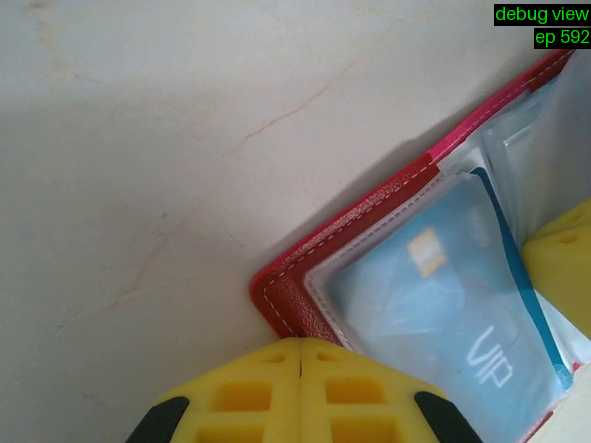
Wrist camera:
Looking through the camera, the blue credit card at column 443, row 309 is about ten centimetres away.
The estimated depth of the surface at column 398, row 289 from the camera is ten centimetres.
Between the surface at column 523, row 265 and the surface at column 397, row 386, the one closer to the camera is the surface at column 397, row 386.
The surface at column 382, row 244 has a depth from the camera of nine centimetres.
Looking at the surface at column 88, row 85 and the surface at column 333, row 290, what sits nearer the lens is the surface at column 88, row 85.
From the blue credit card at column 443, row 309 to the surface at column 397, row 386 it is four centimetres.
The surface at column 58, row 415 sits eight centimetres from the camera.
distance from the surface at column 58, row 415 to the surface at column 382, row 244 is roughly eight centimetres
